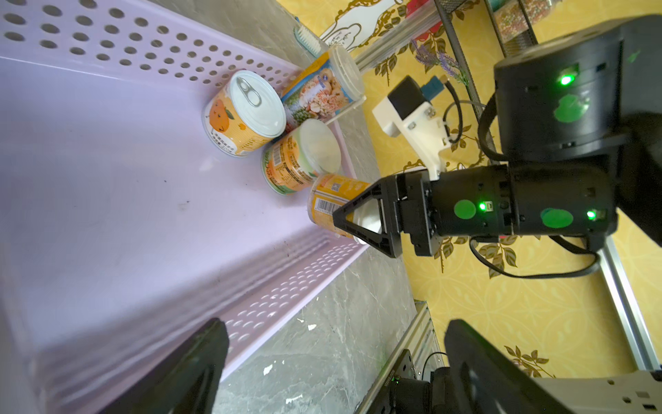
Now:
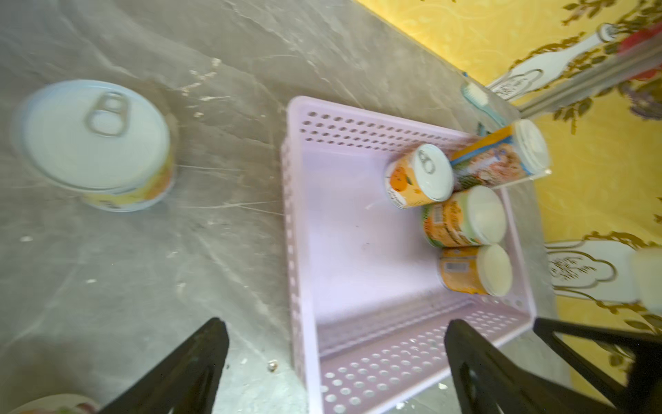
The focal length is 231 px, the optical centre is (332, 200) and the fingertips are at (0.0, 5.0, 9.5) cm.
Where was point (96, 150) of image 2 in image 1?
out of view
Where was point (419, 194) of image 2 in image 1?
[245, 130]
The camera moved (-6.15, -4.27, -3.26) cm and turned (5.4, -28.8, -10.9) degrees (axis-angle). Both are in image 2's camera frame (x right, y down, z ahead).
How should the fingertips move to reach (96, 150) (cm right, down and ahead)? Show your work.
In image 1: out of view, so can't triangulate
Depth ~ 15.3 cm
Right of the camera ~ -15.7 cm
Down from the camera ~ -3.1 cm
From the fingertips = (right, down, depth) - fingertips = (-15.7, -3.1, 15.3) - (0.0, 5.0, 9.5) = (-15.7, -8.1, 5.8) cm
Between the fingers? no
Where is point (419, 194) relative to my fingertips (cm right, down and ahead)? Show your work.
In image 1: (245, 130)
Lens distortion: small
Corrected for the turn = (245, 130) rotated by (-5.4, 28.8, 10.9) degrees = (377, 153)
Shift in x = 377 - 419 = -42 px
Pixels from centre = 377 - 332 = 45 px
Depth = (focal length * move right - pixels from centre * move ahead) / shift = (231 * (-6.15) - 45 * (-3.26)) / (-42) = (-1420.65 - (-146.7)) / (-42) = -1273.95 / (-42) = 30.3 cm
Right of the camera = (x - centre x) * depth / focal length = (419 - 332) * 30.3 / 231 = 11.4 cm
Down from the camera = (y - centre y) * depth / focal length = (194 - 200) * 30.3 / 231 = -0.8 cm
From the fingertips = (right, down, depth) - fingertips = (11.4, -0.8, 30.3) - (0.0, 5.0, 9.5) = (11.4, -5.8, 20.8) cm
Between the fingers? no
